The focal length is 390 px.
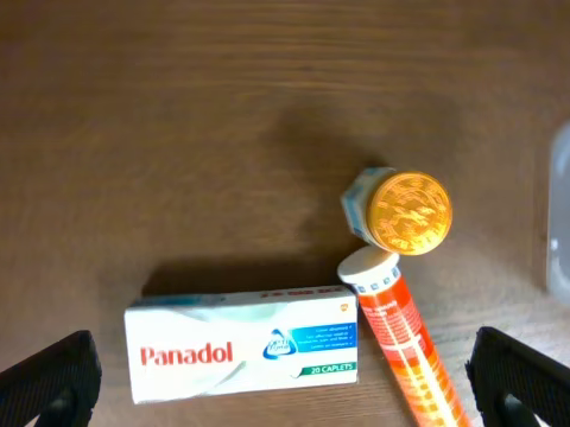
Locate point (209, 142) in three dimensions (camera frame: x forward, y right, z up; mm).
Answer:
(220, -43, 40)

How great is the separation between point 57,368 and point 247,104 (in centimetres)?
17.1

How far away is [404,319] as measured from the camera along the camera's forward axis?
209 millimetres

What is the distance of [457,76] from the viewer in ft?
0.747

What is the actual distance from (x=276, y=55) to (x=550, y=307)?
23.4 centimetres

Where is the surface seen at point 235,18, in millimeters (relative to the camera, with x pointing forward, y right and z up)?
(214, -27, 109)

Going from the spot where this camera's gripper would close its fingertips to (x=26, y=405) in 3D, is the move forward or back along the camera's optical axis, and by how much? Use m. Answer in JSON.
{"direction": "back", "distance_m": 0.025}

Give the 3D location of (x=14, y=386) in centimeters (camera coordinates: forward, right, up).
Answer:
(6.8, -4.8, -3.1)

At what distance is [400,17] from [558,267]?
0.606 ft

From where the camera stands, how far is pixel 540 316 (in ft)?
0.808

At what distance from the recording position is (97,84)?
21.2 cm

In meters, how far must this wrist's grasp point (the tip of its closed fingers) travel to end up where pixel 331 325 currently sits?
0.117

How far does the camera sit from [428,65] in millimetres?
226

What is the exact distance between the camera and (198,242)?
8.85 inches

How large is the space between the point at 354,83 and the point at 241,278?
131 mm

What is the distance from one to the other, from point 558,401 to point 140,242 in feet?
0.670

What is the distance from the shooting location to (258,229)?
22.7 cm

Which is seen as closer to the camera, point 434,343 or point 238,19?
point 238,19

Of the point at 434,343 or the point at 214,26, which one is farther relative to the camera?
the point at 434,343

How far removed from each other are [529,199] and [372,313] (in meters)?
0.126

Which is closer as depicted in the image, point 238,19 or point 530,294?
point 238,19

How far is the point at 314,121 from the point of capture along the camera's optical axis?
22.3 cm

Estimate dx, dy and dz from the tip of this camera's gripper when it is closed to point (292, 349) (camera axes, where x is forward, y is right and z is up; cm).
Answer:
(11.0, 0.5, -3.8)

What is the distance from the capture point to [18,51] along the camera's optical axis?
0.678 feet

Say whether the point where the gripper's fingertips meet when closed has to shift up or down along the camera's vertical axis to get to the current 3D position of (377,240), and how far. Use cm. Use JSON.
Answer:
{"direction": "up", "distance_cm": 2.2}
